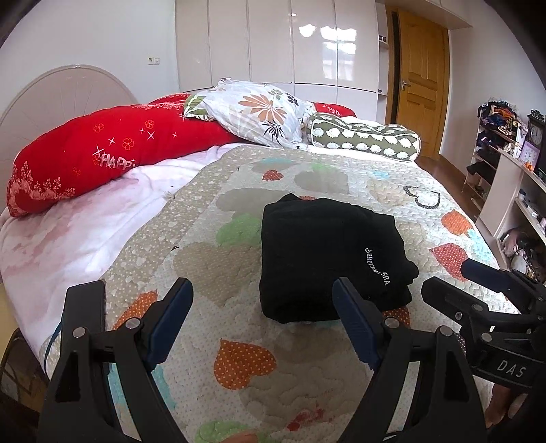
Operator: distance from camera to the spot at (199, 162)? I need it in meters.
Robot: Its depth is about 0.589 m.
Operator: Roughly how far is the black pants @ (327, 256) from the quilt @ (341, 177) in the actual scene? I need it in meters.
Robot: The distance is about 0.292 m.
Operator: Pick the farther one: the black pants @ (327, 256) or the spot at (132, 120).
Robot: The farther one is the spot at (132, 120).
Operator: how far is it the spot at (123, 258) to the spot at (384, 336)
I need it in meters.
Robot: Around 0.355 m.
Operator: Estimate the depth separation of the spot at (198, 170) relative to the spot at (305, 351). I need it in meters.
Robot: Estimated 0.342 m.
Operator: Which lies at the greater depth: the quilt @ (341, 177) or the spot at (201, 275)?
Robot: The quilt @ (341, 177) is further away.
